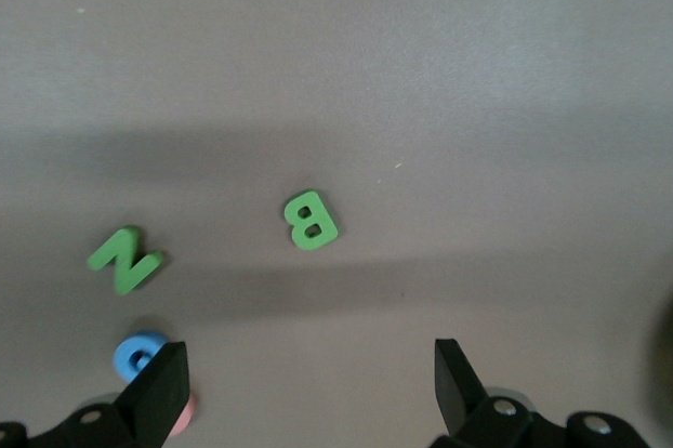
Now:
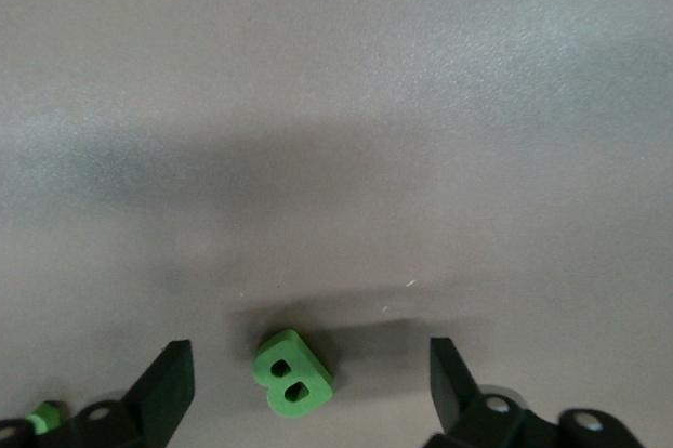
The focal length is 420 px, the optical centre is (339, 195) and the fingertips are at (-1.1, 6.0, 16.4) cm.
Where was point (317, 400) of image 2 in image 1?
[327, 238]
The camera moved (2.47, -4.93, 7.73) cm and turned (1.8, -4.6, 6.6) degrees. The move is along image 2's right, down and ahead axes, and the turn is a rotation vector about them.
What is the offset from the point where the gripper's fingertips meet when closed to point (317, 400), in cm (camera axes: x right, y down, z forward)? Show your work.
In image 1: (327, 238)
Lens distortion: small
Corrected for the turn = (327, 238) rotated by (-1.8, 4.6, -6.6) degrees = (367, 251)
Shift in y = 251 - 400 = -149 px
Pixels from centre = 251 - 195 = 56 px
Depth = (focal length * move down - pixels from centre * move ahead) / shift = (420 * (-4.93) - 56 * 7.73) / (-149) = (-2070.6 - 432.88) / (-149) = -2503.48 / (-149) = 16.8 cm
Right of the camera = (x - centre x) * depth / focal length = (317 - 339) * 16.8 / 420 = -0.9 cm
Down from the camera = (y - centre y) * depth / focal length = (400 - 195) * 16.8 / 420 = 8.2 cm
Offset = (right, down, depth) - fingertips = (-0.9, 8.2, 16.8) - (-1.1, 6.0, 16.4) = (0.2, 2.2, 0.4) cm
If I closed now, would that point be between the fingertips? no
